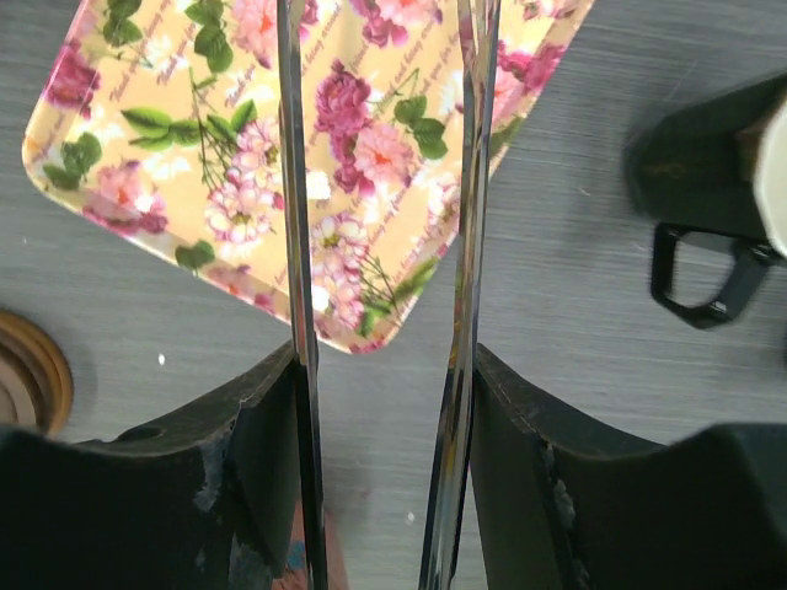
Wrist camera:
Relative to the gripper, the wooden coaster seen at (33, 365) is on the left.
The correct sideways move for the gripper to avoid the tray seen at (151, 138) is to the right.
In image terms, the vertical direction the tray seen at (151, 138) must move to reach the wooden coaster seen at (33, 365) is down.
